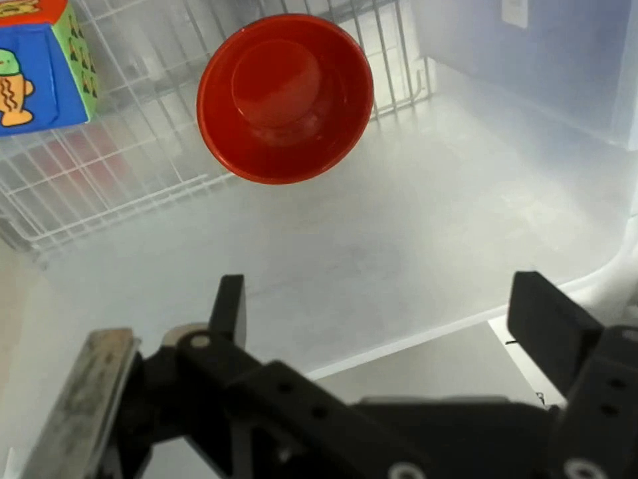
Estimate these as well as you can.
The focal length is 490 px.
Locate the bowl with one point. If something is missing from the image, reply "can't see it".
(285, 99)
Give me the direct distance from the point at (183, 44) to the point at (68, 129). [inches] Digits only.
5.5
Estimate the true distance between the point at (249, 28) and the point at (90, 94). [inches] Digits only.
5.4
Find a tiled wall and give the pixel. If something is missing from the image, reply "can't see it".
can't see it
